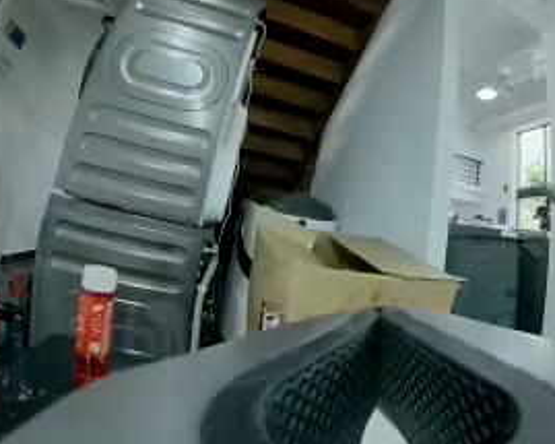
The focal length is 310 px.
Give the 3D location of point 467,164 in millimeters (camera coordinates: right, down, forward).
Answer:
(2953, -848, 4211)

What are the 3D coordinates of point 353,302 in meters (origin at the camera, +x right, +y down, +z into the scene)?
(0.192, 0.216, 0.807)

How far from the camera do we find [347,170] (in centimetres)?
207.1

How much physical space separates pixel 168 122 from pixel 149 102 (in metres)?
0.091

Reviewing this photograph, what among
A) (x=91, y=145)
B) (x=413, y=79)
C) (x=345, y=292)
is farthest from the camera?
(x=413, y=79)

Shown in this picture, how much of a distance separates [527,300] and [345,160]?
1492mm

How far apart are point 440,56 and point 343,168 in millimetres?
1111

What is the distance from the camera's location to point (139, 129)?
0.963m

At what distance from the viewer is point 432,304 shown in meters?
0.842

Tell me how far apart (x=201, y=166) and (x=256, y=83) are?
132.8cm

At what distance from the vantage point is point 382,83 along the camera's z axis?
1.725m

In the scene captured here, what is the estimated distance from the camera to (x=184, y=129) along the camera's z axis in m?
0.992

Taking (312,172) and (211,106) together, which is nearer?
(211,106)

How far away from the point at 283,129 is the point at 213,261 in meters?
1.551

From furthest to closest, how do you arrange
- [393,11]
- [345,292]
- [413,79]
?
[393,11] > [413,79] > [345,292]

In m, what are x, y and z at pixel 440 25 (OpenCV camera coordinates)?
(0.748, -0.944, 1.159)

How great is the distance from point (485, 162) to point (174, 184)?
498.2 cm

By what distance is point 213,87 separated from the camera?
100.2 cm

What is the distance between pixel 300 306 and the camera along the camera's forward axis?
0.798 m

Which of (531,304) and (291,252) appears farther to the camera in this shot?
(531,304)

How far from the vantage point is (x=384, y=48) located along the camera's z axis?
177.1 centimetres

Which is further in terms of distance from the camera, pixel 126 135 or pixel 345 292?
pixel 126 135

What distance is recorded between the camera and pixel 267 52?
1.848 m
